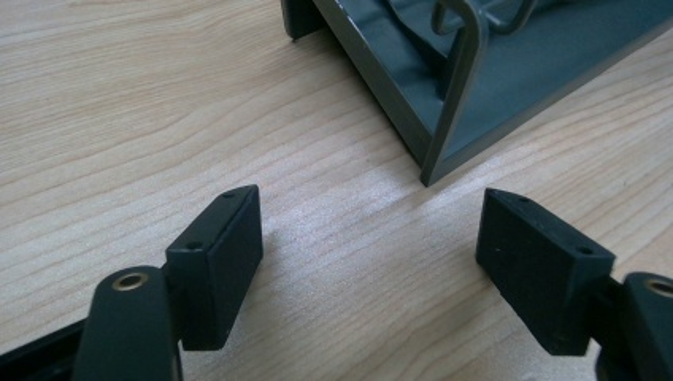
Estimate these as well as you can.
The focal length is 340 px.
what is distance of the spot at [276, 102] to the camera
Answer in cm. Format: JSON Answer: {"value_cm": 13.4}
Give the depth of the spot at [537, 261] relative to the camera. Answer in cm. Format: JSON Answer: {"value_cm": 6.6}
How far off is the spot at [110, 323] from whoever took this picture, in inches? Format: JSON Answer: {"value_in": 2.0}
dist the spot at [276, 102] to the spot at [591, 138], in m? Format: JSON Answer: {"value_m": 0.119}
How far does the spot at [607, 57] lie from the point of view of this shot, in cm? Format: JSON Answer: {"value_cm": 13.0}
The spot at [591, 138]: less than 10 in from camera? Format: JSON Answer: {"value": true}
